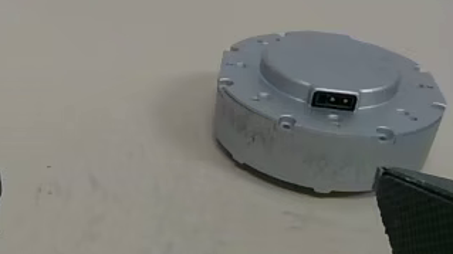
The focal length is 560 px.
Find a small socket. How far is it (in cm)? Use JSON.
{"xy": [335, 101], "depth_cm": 18.9}
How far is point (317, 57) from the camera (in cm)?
20.7
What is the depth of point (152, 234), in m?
0.181
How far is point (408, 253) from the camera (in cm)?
9.1
